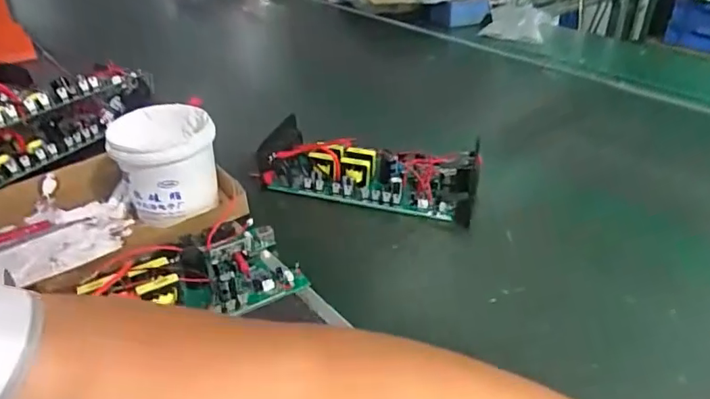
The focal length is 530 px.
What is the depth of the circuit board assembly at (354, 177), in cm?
74.3
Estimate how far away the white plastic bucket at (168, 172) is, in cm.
67.9
